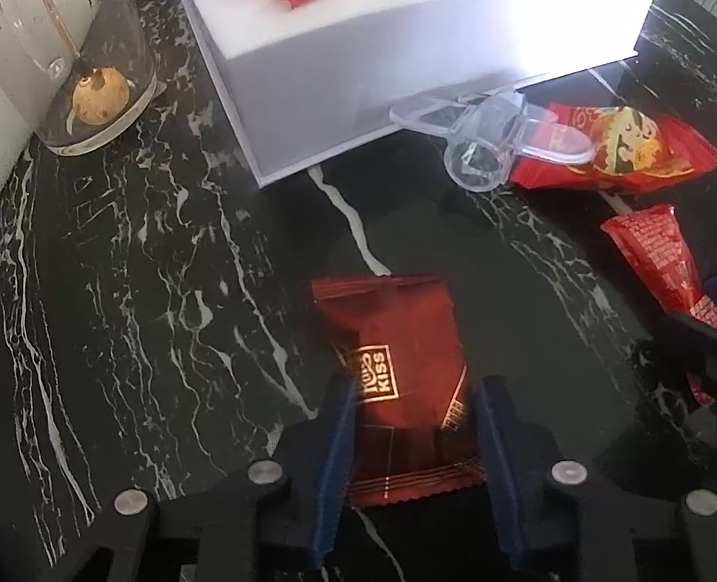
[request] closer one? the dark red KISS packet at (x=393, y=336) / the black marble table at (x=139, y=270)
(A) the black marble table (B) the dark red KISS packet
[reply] B
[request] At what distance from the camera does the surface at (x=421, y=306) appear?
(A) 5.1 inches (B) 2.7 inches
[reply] A
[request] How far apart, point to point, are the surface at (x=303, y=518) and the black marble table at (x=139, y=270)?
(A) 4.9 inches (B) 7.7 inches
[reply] A
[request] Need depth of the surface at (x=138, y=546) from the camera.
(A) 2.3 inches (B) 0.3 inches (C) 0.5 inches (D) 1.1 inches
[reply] A
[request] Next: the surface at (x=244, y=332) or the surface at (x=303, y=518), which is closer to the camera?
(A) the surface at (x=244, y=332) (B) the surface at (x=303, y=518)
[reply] B
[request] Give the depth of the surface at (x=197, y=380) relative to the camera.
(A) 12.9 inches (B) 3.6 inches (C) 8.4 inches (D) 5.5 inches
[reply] D
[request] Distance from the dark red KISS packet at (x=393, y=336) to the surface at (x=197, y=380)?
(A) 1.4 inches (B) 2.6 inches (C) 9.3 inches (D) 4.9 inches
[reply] B
